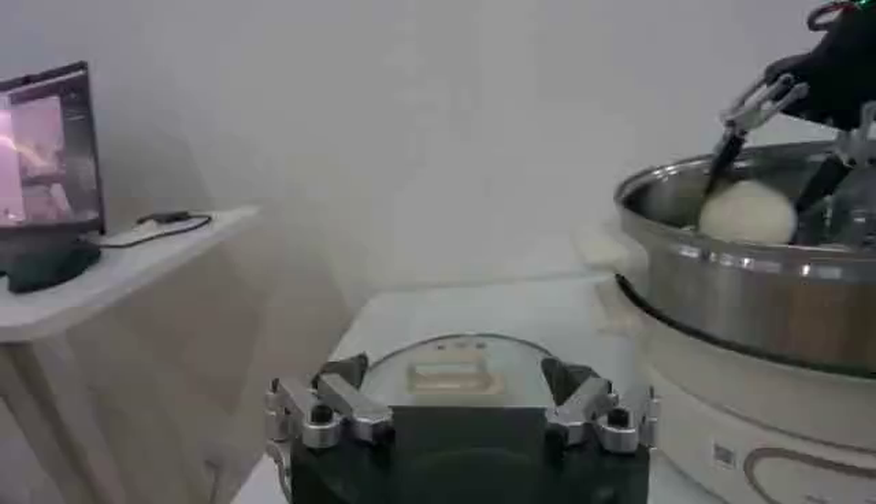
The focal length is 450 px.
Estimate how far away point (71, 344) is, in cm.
111.9
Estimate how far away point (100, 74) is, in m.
0.816
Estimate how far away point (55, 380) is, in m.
1.194
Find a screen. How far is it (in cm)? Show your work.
Pixel: (48, 151)
Endpoints: (50, 70), (52, 231)
Apparent size = √((52 - 50)² + (231 - 70)²) = 161 px
Real size ≈ 25.9 cm
Depth = focal length × real size / apparent size = 450 × 25.9 / 161 = 72.4 cm
